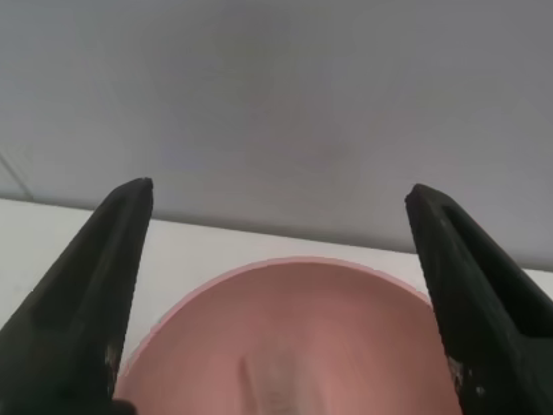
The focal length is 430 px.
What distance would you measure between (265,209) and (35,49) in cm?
14.9

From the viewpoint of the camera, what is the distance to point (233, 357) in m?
0.206

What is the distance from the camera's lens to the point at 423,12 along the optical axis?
0.155m

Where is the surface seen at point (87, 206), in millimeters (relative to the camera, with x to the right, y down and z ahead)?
(-134, -1, 295)

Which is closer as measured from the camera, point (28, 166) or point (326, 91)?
point (326, 91)

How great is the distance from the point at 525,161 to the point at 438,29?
0.086 metres

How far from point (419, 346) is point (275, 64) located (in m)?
0.135

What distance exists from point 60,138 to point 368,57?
0.173 m

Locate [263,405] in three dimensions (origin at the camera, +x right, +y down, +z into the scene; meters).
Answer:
(-0.006, 0.095, 0.206)

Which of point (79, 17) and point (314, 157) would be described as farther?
point (314, 157)

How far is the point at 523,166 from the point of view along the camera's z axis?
0.210 m

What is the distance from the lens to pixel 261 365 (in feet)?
0.689

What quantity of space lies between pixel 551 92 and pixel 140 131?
7.26 inches

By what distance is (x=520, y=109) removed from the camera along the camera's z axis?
18.4 cm

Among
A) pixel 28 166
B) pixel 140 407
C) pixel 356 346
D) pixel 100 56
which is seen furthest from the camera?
pixel 28 166

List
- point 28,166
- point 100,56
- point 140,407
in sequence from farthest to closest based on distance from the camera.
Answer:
1. point 28,166
2. point 100,56
3. point 140,407

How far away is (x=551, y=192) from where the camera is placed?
0.222m

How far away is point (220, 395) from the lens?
0.203m

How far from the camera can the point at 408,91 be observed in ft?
0.600

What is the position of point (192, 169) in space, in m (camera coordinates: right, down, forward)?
(-0.049, -0.022, 0.245)

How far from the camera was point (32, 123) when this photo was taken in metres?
0.230

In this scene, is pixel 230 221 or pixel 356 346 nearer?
pixel 356 346

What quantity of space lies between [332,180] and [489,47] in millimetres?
98
